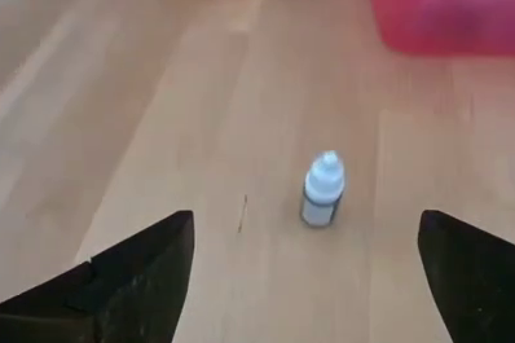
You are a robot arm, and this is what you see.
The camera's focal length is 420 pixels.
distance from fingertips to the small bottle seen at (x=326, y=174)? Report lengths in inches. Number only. 3.0
